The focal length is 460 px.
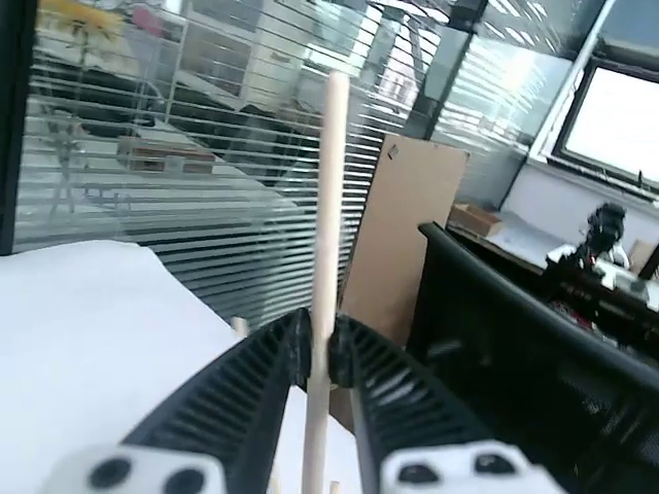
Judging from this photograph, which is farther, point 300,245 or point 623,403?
point 300,245

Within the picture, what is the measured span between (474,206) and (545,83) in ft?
1.703

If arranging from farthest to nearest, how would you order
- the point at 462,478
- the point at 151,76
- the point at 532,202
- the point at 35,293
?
1. the point at 532,202
2. the point at 151,76
3. the point at 35,293
4. the point at 462,478

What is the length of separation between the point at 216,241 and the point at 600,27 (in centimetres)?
167.3

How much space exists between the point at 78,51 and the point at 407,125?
771 millimetres

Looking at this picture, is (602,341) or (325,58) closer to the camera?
(602,341)

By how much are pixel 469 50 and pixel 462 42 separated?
3.7 centimetres

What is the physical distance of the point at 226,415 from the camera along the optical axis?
0.089 m

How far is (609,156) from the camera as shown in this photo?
179.7cm

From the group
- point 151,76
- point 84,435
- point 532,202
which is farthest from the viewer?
point 532,202

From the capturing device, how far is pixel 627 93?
1.746 meters

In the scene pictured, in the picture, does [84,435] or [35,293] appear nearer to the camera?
[84,435]

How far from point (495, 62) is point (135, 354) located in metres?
1.274

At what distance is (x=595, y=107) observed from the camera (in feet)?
5.935

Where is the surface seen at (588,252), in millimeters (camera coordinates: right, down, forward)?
(567, 12, 1061)

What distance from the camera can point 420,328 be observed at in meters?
0.741

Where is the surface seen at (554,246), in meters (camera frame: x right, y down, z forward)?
(0.774, -0.003, 1.677)

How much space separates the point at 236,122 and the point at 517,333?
569 millimetres

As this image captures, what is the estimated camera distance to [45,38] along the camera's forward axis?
559 mm

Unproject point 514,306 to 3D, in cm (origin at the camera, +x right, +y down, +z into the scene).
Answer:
(20.0, 6.7, 53.1)

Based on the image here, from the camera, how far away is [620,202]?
168.0 cm

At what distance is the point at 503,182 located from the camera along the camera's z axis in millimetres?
1798

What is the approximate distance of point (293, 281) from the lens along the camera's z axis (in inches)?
43.08
